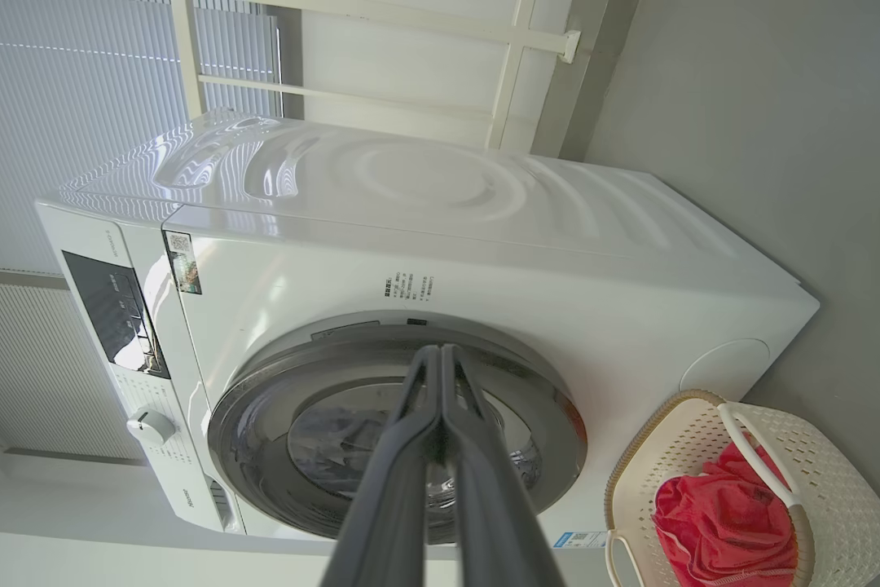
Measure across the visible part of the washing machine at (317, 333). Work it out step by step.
Actual span ≈ 83.7 cm
Edges: (77, 303), (748, 388)
Span in pixels = √((748 - 77)² + (388 - 303)²) = 676 px
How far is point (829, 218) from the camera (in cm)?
45.8
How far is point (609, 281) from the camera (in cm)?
41.7
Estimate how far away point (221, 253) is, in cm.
39.8
